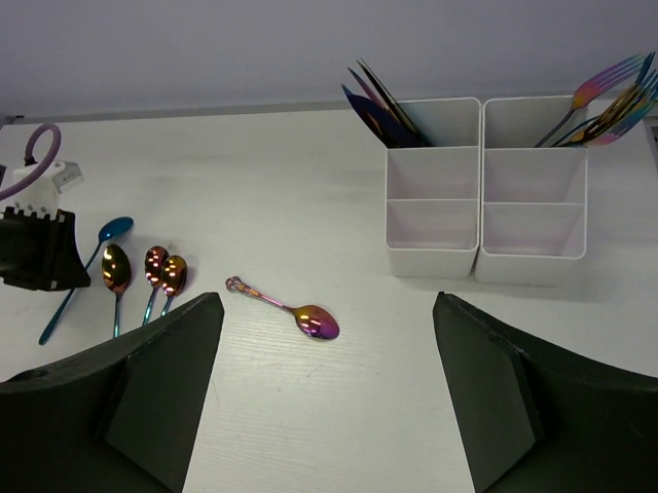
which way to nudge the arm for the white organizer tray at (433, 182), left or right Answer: I'd say right.
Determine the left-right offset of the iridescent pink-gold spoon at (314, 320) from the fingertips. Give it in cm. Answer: Best guess: 1.4 cm left.
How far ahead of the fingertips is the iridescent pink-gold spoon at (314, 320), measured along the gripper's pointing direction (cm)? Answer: 15.4 cm in the pointing direction.
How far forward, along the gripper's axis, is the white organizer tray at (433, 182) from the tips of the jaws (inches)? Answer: The white organizer tray at (433, 182): 10.9 in.
